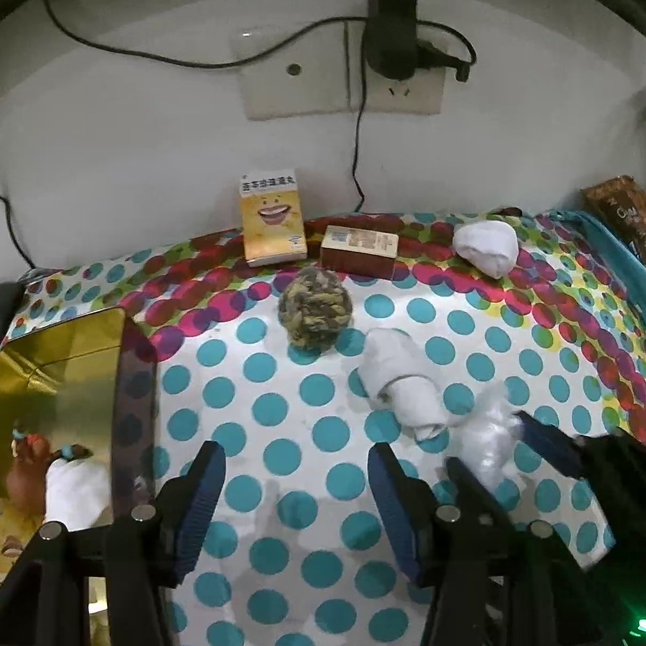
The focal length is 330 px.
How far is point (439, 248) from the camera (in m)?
0.281
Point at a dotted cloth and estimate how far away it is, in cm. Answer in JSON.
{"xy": [296, 591], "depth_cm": 15.9}
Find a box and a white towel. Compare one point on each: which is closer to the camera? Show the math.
Box: pixel (272, 224), depth ≈ 25.7 cm
White towel: pixel (395, 370), depth ≈ 18.5 cm
Comparison: 18.5 < 25.7
Closer: white towel
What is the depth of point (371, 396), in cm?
19.6
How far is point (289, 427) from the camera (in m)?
0.213
